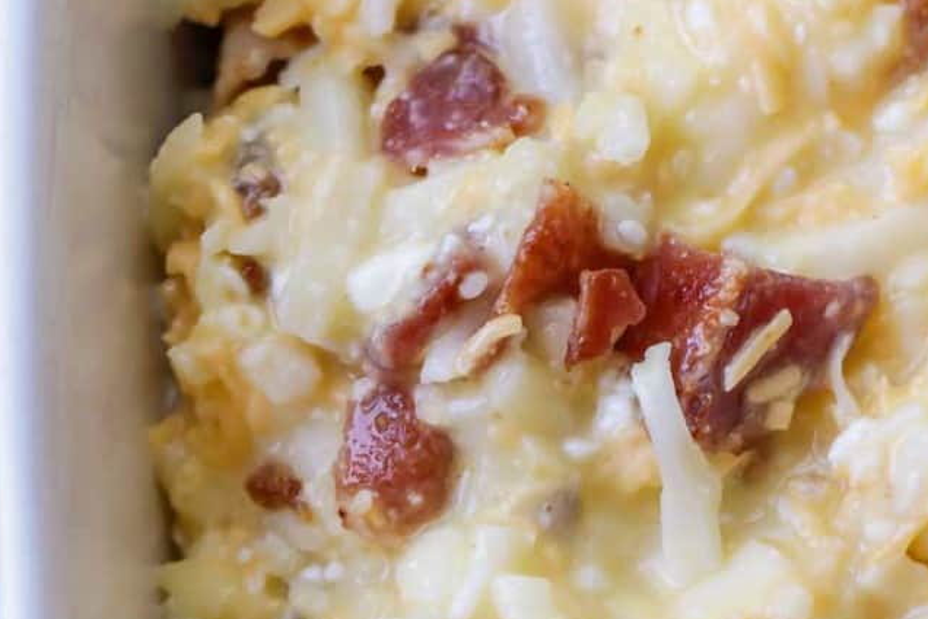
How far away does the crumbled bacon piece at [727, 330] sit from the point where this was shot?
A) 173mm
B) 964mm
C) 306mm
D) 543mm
C)
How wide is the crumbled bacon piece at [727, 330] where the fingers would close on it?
15mm
